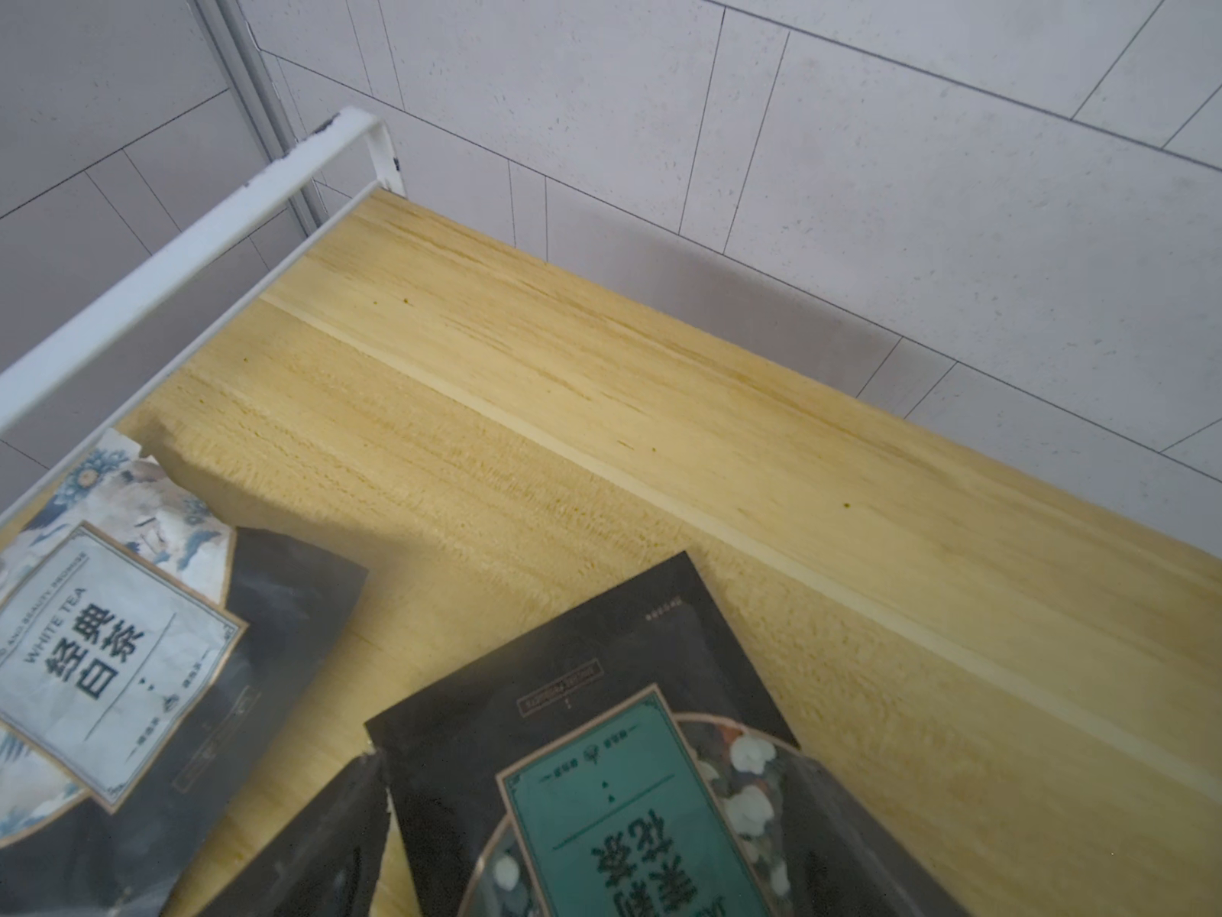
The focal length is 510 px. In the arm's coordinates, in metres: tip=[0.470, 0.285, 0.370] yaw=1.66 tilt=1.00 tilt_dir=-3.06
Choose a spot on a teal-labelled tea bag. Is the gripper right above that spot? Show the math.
Teal-labelled tea bag: pixel (608, 793)
Going straight down, the gripper lands at: (583, 780)
Offset right in the picture ≈ 0.004 m
Offset up in the picture ≈ -0.002 m
Picture right, in the arm's axes = (cos(yaw), sin(yaw)) = (cos(1.66), sin(1.66)) = (-0.089, 0.996)
Picture up, in the arm's axes = (-sin(yaw), cos(yaw)) = (-0.996, -0.089)
Move = offset right × picture right + offset up × picture up = 0.004 × (-0.089, 0.996) + (-0.002) × (-0.996, -0.089) = (0.002, 0.004) m
Goal = tip + move = (0.470, 0.285) + (0.002, 0.004) = (0.472, 0.289) m
Length of the move = √(0.002² + 0.004²) = 0.004 m
Lined up (within 0.02 m)? 0.004 < 0.02, so yes
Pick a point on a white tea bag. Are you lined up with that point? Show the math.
White tea bag: pixel (85, 659)
Going straight down, the gripper lands at: (583, 780)
Offset right in the picture ≈ -0.104 m
Offset up in the picture ≈ 0.019 m
Picture right, in the arm's axes = (cos(yaw), sin(yaw)) = (cos(1.66), sin(1.66)) = (-0.089, 0.996)
Picture up, in the arm's axes = (-sin(yaw), cos(yaw)) = (-0.996, -0.089)
Move = offset right × picture right + offset up × picture up = -0.104 × (-0.089, 0.996) + 0.019 × (-0.996, -0.089) = (-0.010, -0.105) m
Goal = tip + move = (0.470, 0.285) + (-0.010, -0.105) = (0.460, 0.180) m
Length of the move = √((-0.010)² + (-0.105)²) = 0.105 m
Lined up (within 0.02 m)? 0.105 ≥ 0.02, so no
